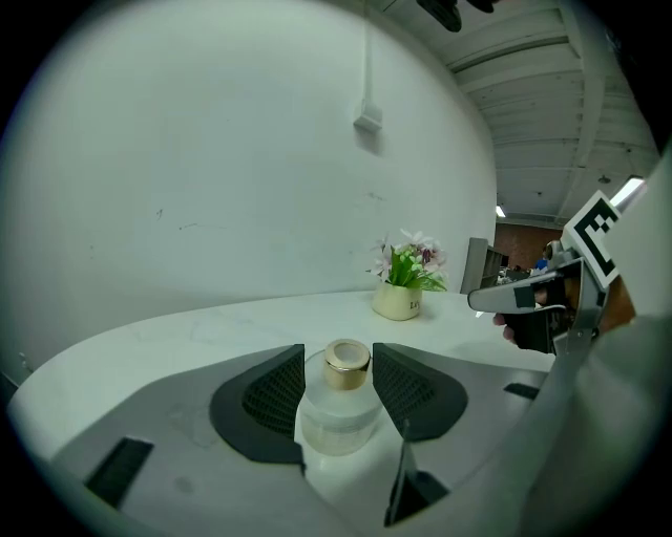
Need depth of the spot at pixel (244, 243) from the camera. A rough figure will do. Say it as you would aloud. Answer: thirteen inches
Need depth of the spot at pixel (386, 309) from the camera. A rough figure will do. Say it as you would aloud. Answer: thirteen inches
Need depth of the spot at pixel (343, 194) from the camera. A rough figure will do. Say it as you would aloud. Answer: seventeen inches
